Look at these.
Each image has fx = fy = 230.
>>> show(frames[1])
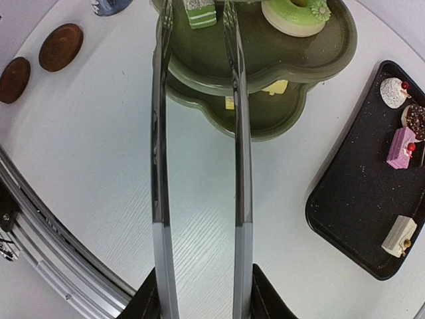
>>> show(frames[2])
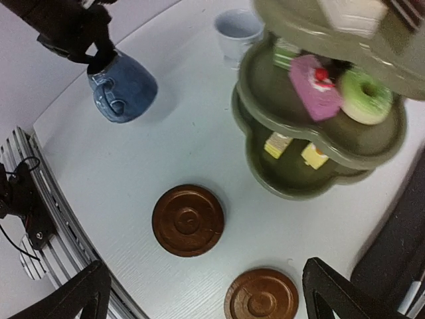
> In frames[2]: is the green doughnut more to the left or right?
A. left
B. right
B
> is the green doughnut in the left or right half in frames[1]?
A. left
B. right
B
